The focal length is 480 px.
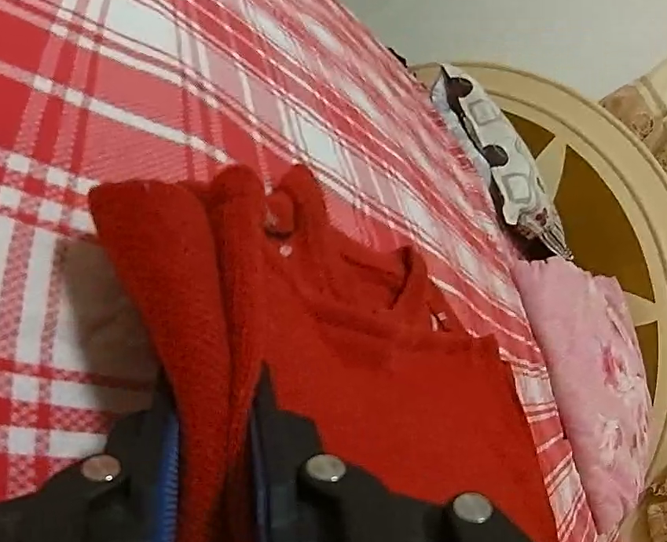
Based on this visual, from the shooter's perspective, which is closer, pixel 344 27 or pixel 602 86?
pixel 344 27

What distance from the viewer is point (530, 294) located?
919mm

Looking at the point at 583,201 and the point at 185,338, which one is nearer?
the point at 185,338

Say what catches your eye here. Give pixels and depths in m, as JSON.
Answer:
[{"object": "patterned pillow", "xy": [494, 166], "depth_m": 1.180}, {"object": "pink floral pillow", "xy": [588, 363], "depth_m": 0.851}]

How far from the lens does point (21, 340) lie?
102 millimetres

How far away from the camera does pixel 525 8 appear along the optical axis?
1.632 meters

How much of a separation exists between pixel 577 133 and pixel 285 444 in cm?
163.0

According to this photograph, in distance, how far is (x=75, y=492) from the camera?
64 mm

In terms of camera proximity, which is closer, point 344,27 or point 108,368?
point 108,368

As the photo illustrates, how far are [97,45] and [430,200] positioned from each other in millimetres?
455

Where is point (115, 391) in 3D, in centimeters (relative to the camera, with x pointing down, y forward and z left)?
(3.5, 12.1, 5.9)

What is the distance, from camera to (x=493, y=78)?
5.381ft

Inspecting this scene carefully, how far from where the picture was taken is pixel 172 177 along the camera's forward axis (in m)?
0.178

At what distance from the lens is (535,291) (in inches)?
36.15

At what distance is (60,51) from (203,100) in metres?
0.081

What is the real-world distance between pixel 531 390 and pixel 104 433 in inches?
25.20

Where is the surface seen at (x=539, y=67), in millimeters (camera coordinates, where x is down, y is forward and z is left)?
(-710, 1543, -794)

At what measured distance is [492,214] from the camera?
106.7 centimetres
